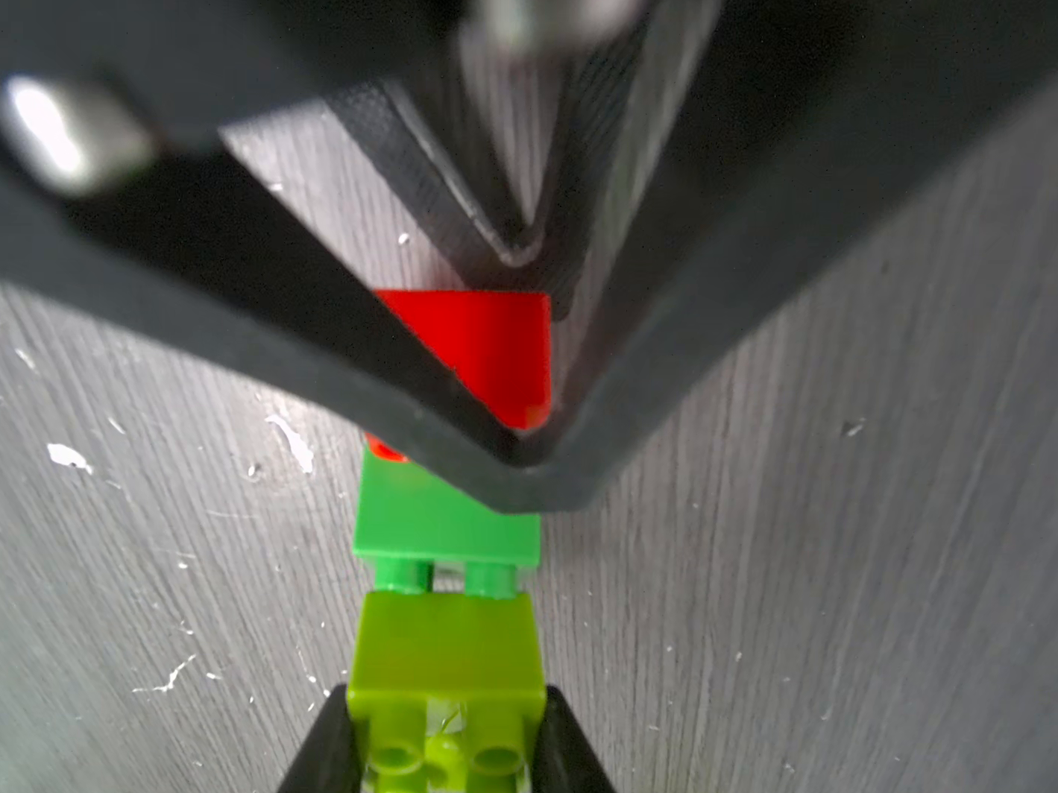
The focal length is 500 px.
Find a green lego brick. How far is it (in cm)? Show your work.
Pixel: (448, 677)
Endpoints: (347, 703), (543, 707)
Size in the image = sqrt((543 - 347)^2 + (707 - 703)^2) = 196 px
Real size ≈ 3.1 cm
Distance from the camera = focal length * real size / size in the image = 500 * 3.1 / 196 = 7.9 cm
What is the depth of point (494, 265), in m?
0.096
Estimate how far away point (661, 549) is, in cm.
12.8
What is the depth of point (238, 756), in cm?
18.2
